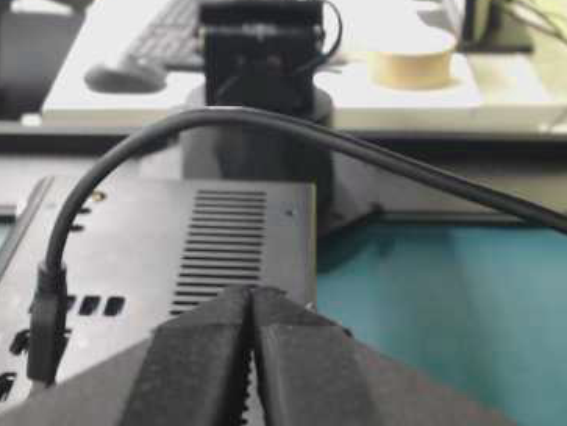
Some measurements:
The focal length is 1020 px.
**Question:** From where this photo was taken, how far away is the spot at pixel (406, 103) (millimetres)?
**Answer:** 1089 mm

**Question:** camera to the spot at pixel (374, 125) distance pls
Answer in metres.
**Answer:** 1.080 m

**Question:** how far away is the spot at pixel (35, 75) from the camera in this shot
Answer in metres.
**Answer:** 1.747 m

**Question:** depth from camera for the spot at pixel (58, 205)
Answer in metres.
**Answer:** 0.439 m

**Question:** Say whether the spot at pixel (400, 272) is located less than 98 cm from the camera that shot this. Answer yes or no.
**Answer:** yes

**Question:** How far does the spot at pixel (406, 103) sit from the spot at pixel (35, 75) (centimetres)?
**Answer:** 86.8 cm

